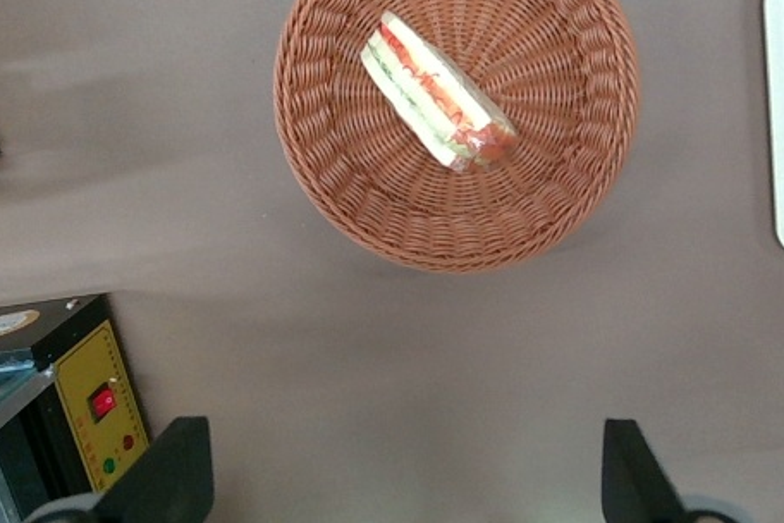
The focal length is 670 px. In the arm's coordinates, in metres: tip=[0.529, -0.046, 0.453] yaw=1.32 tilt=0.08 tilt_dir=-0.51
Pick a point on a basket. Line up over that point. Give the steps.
Basket: at (552, 62)
Where the gripper would land: (455, 152)
Gap right in the picture ≈ 0.084 m
Gap up in the picture ≈ 0.078 m
Picture right, in the arm's axes = (cos(yaw), sin(yaw)) = (cos(1.32), sin(1.32)) = (0.248, 0.969)
Picture up, in the arm's axes = (-sin(yaw), cos(yaw)) = (-0.969, 0.248)
Move = gap right × picture right + gap up × picture up = 0.084 × (0.248, 0.969) + 0.078 × (-0.969, 0.248) = (-0.055, 0.101) m
New position = tip + move = (0.529, -0.046) + (-0.055, 0.101) = (0.474, 0.055) m
Length of the move = √((-0.055)² + 0.101²) = 0.115 m
Lined up before moving (within 0.02 m)? 0.115 ≥ 0.02, so no
